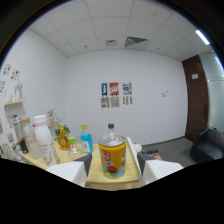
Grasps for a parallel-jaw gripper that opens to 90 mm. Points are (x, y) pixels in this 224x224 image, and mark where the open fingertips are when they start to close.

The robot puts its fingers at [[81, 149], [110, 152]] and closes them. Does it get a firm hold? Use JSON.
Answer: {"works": false, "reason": "finger_hits_object"}

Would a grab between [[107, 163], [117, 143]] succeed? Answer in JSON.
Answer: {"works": true}

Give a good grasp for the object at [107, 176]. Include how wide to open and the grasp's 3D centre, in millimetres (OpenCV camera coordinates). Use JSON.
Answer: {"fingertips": [[98, 149], [129, 151]], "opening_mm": 66, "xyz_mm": [2, 78, 167]}

